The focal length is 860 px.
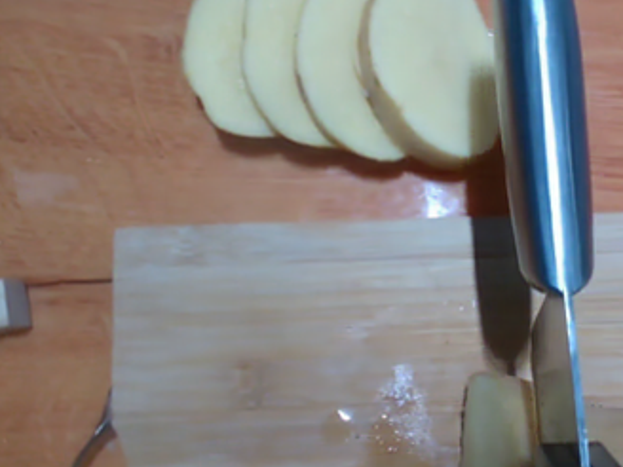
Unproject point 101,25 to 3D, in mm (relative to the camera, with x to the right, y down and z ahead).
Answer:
(-89, -89, 391)

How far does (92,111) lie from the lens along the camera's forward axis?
1.261 feet

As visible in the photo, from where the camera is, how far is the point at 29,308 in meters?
0.370

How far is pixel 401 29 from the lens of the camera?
33.4 cm

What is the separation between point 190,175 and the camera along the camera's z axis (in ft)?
1.226

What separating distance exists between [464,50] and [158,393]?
0.181 metres

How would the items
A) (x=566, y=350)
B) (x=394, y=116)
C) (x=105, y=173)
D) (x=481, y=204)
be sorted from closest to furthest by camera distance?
(x=566, y=350), (x=394, y=116), (x=481, y=204), (x=105, y=173)

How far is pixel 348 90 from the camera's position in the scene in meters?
0.338

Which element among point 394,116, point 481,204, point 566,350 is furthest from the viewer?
point 481,204

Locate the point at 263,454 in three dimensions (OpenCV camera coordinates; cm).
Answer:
(-1.9, 8.5, 33.3)

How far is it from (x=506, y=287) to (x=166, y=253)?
13.5cm

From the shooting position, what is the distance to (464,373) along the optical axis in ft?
1.077

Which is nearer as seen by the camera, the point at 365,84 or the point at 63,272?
the point at 365,84

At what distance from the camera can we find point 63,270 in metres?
0.374

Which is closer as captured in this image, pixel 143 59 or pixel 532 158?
pixel 532 158

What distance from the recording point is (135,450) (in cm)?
34.0

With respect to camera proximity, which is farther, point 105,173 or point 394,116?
point 105,173

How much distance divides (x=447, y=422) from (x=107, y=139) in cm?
18.6

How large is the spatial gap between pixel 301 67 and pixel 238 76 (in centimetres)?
2.8

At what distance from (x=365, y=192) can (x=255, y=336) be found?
0.076 metres

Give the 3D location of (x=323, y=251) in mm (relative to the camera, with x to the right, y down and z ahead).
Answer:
(5, 7, 343)

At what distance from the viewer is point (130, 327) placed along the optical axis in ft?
1.142

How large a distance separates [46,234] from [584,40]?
0.241 meters
